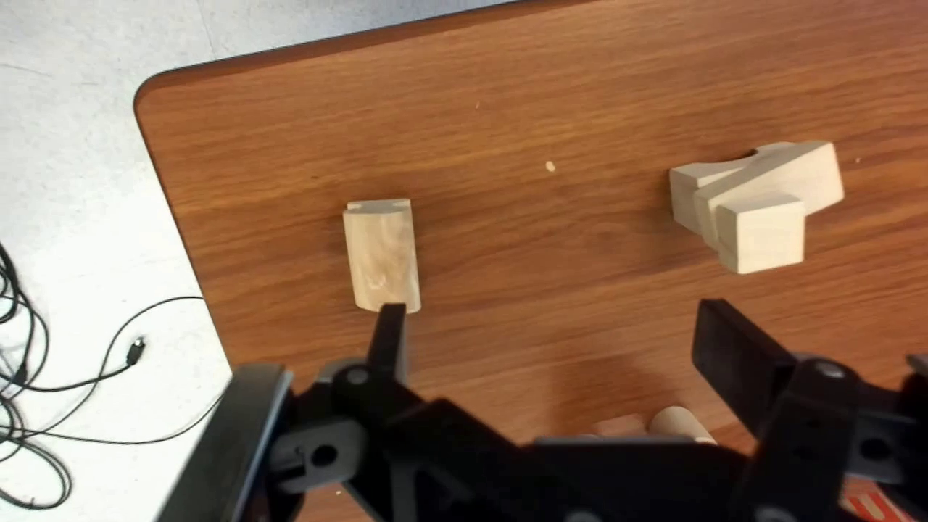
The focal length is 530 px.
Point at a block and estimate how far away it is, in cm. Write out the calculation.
Position in the image: (762, 222)
Endpoints: (755, 197), (769, 268)
Span in pixels = √((769 − 755)² + (268 − 197)²) = 72 px
Actual span ≈ 3.2 cm
Distance = focal length × actual span / span in pixels = 530 × 3.2 / 72 = 23.6 cm
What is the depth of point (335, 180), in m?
0.26
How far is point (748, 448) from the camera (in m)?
0.34
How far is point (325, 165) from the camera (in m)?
0.26
